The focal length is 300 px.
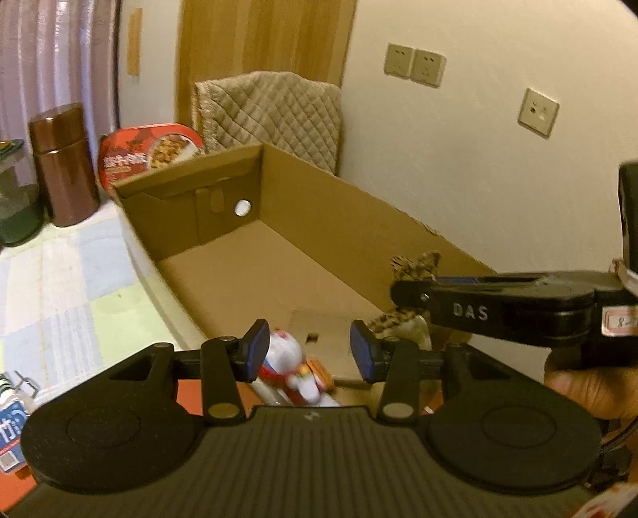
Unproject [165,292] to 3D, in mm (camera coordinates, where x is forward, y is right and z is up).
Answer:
(179, -97, -25)

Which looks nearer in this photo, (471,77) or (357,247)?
(357,247)

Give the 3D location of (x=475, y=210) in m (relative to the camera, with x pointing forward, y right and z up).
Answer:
(0.660, 0.406, 0.109)

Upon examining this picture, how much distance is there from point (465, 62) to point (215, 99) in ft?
1.866

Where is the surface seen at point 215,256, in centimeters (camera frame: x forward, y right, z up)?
(38.4, -12.9, -0.2)

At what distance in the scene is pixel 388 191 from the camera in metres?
0.833

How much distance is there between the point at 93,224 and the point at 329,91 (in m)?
0.634

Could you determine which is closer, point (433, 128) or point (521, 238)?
point (521, 238)

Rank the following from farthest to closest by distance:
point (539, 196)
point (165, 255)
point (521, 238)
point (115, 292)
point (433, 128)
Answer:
point (433, 128)
point (521, 238)
point (539, 196)
point (165, 255)
point (115, 292)

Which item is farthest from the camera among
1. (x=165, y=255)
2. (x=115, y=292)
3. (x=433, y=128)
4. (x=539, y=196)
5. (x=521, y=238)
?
(x=433, y=128)

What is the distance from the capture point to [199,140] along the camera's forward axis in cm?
45.7

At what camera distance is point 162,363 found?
79 millimetres

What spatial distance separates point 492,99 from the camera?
52.2 centimetres

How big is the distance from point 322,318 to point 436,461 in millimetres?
283

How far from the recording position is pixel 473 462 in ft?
0.132

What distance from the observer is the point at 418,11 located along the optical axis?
0.534 m

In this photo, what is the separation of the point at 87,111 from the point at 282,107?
3.253ft

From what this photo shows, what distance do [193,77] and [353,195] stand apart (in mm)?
451

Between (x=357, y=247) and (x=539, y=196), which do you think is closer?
(x=357, y=247)

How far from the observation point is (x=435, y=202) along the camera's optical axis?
737 millimetres

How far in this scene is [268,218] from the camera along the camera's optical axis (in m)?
0.445

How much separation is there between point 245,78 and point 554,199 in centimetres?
73.4

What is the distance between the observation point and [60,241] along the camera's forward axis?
0.348 metres
